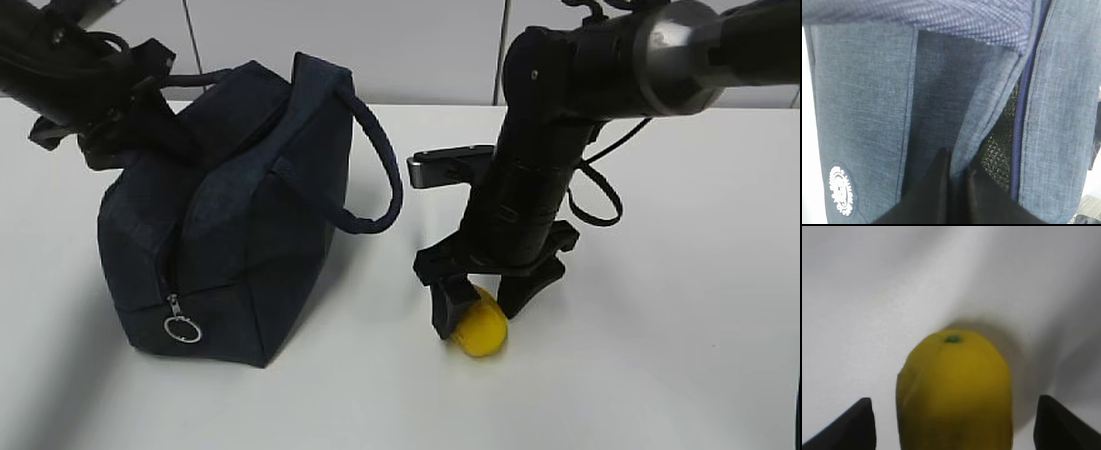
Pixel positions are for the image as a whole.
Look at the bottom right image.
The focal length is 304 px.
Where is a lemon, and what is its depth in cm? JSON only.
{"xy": [954, 414], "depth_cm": 9.9}
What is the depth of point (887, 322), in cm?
14.0
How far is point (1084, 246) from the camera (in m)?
0.115
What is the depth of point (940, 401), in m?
0.099
